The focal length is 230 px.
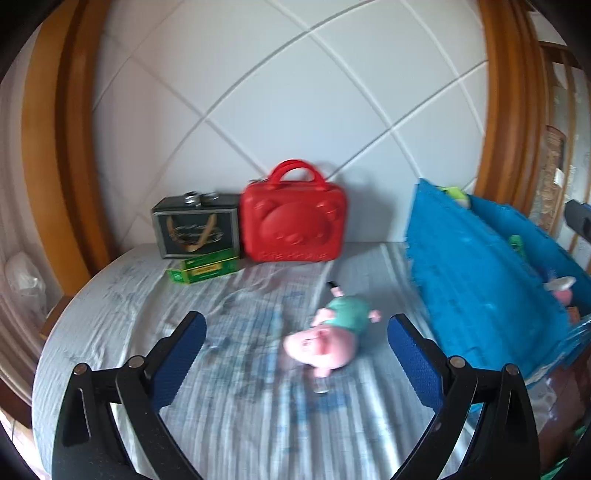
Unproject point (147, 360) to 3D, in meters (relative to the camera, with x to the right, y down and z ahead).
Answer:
(-0.055, 0.043, 0.064)

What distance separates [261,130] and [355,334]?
23.93 inches

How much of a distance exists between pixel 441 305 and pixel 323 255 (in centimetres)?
37.8

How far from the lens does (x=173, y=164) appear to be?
2.116 ft

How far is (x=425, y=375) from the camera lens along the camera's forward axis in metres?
0.067

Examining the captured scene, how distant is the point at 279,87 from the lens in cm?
56.0

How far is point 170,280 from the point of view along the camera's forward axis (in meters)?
0.581

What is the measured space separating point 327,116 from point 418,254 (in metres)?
0.483

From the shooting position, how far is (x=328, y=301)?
21.67 inches

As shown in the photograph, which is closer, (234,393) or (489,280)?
(489,280)

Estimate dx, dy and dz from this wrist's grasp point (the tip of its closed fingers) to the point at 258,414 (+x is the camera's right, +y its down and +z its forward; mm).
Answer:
(-59, 243, 168)

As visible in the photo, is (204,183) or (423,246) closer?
(423,246)

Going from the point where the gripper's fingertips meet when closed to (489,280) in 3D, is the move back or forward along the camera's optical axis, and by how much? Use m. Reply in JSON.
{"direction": "forward", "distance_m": 0.108}

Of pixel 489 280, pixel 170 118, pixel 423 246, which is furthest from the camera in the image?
pixel 170 118

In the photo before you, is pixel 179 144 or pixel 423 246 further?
pixel 179 144

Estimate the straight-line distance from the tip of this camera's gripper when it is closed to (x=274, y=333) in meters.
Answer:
0.362

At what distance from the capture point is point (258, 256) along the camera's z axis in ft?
2.177

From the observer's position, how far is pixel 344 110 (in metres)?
0.607

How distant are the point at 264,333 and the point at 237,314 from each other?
8.3 centimetres

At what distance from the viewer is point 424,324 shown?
1.551 feet

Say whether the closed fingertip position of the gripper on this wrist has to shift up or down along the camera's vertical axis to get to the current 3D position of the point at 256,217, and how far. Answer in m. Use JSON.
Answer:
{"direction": "up", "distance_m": 0.113}

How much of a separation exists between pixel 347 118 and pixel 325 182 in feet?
0.794

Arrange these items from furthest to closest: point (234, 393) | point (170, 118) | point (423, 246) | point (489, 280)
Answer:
point (170, 118) → point (423, 246) → point (234, 393) → point (489, 280)

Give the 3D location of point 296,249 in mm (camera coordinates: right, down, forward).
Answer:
(6, 7, 650)

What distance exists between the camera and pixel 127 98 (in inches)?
19.45

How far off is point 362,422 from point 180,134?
2.852 feet

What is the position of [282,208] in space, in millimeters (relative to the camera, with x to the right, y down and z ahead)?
(-32, -101, 587)
